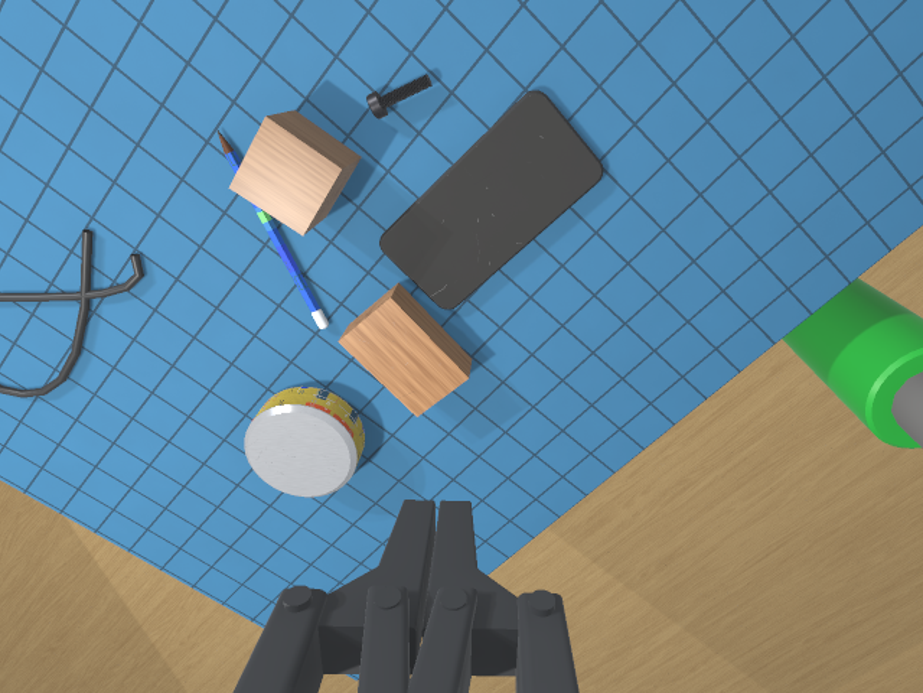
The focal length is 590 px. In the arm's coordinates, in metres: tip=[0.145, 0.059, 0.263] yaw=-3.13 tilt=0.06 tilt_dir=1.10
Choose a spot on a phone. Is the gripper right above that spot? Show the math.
Phone: pixel (492, 201)
Where the gripper would land: (489, 216)
Error right in the image ≈ 0.002 m
Error up in the image ≈ 0.010 m
Image right, in the arm's axes = (cos(yaw), sin(yaw)) = (cos(-3.13), sin(-3.13)) = (-1.000, -0.012)
Image up, in the arm's axes = (-sin(yaw), cos(yaw)) = (0.012, -1.000)
Move = error right × image right + error up × image up = 0.002 × (-1.000, -0.012) + 0.010 × (0.012, -1.000) = (-0.002, -0.010) m
New position = tip + move = (0.145, 0.059) + (-0.002, -0.010) = (0.143, 0.049) m
Distance to move = √((-0.002)² + (-0.010)²) = 0.010 m
Lined up (within 0.02 m)? 0.010 < 0.02, so yes
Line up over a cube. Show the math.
Cube: pixel (294, 171)
Where the gripper would land: (489, 216)
Error right in the image ≈ -0.112 m
Error up in the image ≈ 0.030 m
Image right, in the arm's axes = (cos(yaw), sin(yaw)) = (cos(-3.13), sin(-3.13)) = (-1.000, -0.012)
Image up, in the arm's axes = (-sin(yaw), cos(yaw)) = (0.012, -1.000)
Move = error right × image right + error up × image up = -0.112 × (-1.000, -0.012) + 0.030 × (0.012, -1.000) = (0.112, -0.029) m
New position = tip + move = (0.145, 0.059) + (0.112, -0.029) = (0.257, 0.030) m
Distance to move = √(0.112² + (-0.029)²) = 0.116 m
Lined up already (within 0.02 m)? 0.116 ≥ 0.02, so no
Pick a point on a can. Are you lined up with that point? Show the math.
Can: pixel (305, 442)
Where the gripper would land: (489, 216)
Error right in the image ≈ -0.131 m
Error up in the image ≈ -0.169 m
Image right, in the arm's axes = (cos(yaw), sin(yaw)) = (cos(-3.13), sin(-3.13)) = (-1.000, -0.012)
Image up, in the arm's axes = (-sin(yaw), cos(yaw)) = (0.012, -1.000)
Move = error right × image right + error up × image up = -0.131 × (-1.000, -0.012) + (-0.169) × (0.012, -1.000) = (0.129, 0.171) m
New position = tip + move = (0.145, 0.059) + (0.129, 0.171) = (0.274, 0.230) m
Distance to move = √(0.129² + 0.171²) = 0.214 m
Lined up (within 0.02 m)? 0.214 ≥ 0.02, so no
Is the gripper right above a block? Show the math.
Block: pixel (407, 350)
Where the gripper would land: (489, 216)
Error right in the image ≈ -0.053 m
Error up in the image ≈ -0.091 m
Image right, in the arm's axes = (cos(yaw), sin(yaw)) = (cos(-3.13), sin(-3.13)) = (-1.000, -0.012)
Image up, in the arm's axes = (-sin(yaw), cos(yaw)) = (0.012, -1.000)
Move = error right × image right + error up × image up = -0.053 × (-1.000, -0.012) + (-0.091) × (0.012, -1.000) = (0.052, 0.092) m
New position = tip + move = (0.145, 0.059) + (0.052, 0.092) = (0.197, 0.151) m
Distance to move = √(0.052² + 0.092²) = 0.106 m
Lined up (within 0.02 m)? 0.106 ≥ 0.02, so no
